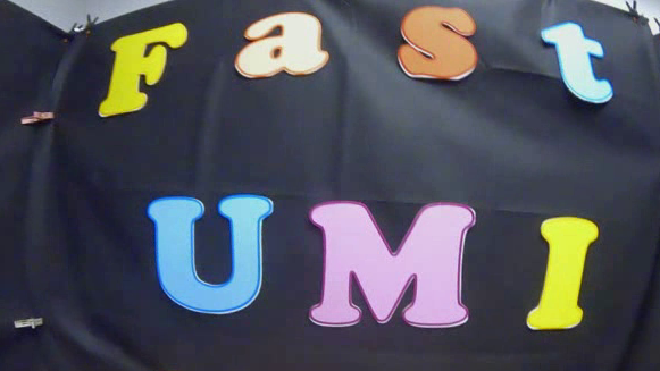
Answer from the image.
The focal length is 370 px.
<question>how far away is the spot at (260, 83) from the camera in this shot</question>
<answer>804 mm</answer>
<question>Could you estimate how far the black cloth wall seen at (353, 148) is from the camera?</question>
<answer>758 mm</answer>
<question>Report the depth value at the spot at (610, 326).</question>
<answer>646 mm</answer>
<question>From where this photo was taken, how far away is the spot at (399, 107)?</question>
<answer>749 mm</answer>
<question>What's the camera depth reading for the spot at (303, 261)?</question>
<answer>763 mm</answer>
<question>I'd like to know the distance between the spot at (610, 326) and the spot at (619, 90).</question>
<answer>663 mm</answer>
